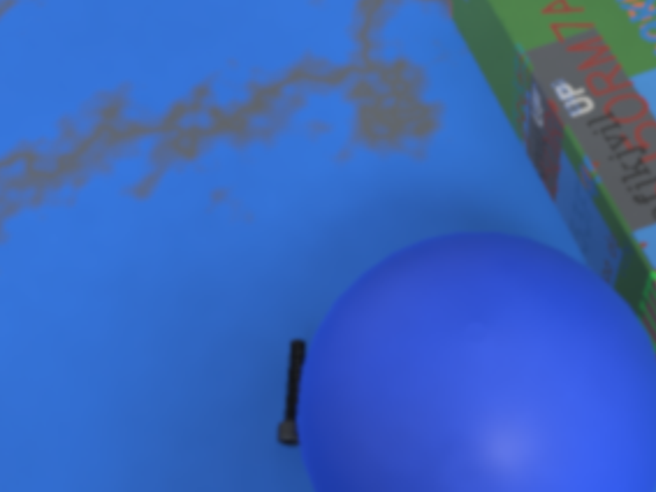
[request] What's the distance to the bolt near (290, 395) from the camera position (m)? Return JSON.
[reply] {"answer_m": 0.206}
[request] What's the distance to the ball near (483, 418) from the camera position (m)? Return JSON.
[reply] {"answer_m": 0.135}
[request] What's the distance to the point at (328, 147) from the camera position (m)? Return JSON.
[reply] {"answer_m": 0.248}
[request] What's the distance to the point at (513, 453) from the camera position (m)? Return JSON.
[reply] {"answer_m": 0.134}
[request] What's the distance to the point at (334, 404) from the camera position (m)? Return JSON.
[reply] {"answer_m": 0.148}
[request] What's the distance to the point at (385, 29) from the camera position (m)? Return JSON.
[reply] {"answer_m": 0.268}
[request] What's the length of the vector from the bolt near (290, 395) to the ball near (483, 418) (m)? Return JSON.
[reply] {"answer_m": 0.078}
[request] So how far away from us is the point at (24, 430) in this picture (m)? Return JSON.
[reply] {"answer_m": 0.217}
